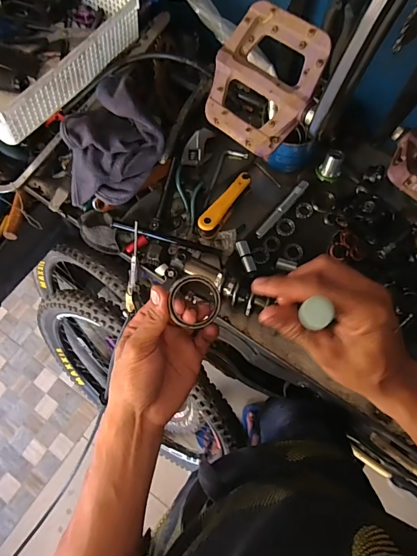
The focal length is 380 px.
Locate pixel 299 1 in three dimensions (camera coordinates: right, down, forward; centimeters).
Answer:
(13.0, -39.1, 51.5)

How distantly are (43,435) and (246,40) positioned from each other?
1.404 meters

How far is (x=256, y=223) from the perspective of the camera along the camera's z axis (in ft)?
2.079

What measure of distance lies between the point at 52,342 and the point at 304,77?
1.082 m

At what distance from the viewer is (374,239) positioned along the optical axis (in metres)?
0.612

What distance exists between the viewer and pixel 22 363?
142.2 cm

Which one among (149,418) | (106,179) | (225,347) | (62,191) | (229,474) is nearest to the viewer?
(149,418)

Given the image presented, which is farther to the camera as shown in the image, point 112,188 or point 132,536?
point 112,188

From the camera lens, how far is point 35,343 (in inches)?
56.81

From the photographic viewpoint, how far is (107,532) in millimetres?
344

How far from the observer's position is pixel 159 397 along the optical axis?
1.178 ft

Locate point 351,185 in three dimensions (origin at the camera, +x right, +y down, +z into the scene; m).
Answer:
(0.246, -0.161, 0.642)

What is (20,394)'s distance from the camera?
1389 mm

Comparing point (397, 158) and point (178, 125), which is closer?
point (397, 158)

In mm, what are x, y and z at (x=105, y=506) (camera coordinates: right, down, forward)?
(-92, 204, 346)

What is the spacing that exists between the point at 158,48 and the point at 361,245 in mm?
461

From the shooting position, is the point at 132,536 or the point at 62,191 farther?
the point at 62,191

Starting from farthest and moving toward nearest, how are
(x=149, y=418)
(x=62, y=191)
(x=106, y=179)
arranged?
(x=62, y=191) → (x=106, y=179) → (x=149, y=418)

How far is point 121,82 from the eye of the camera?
54.3 centimetres

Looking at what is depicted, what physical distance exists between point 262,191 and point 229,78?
34.1 centimetres

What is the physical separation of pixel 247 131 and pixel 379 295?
18.1 cm

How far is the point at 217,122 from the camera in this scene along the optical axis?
0.354 meters

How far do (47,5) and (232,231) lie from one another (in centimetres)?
50.0
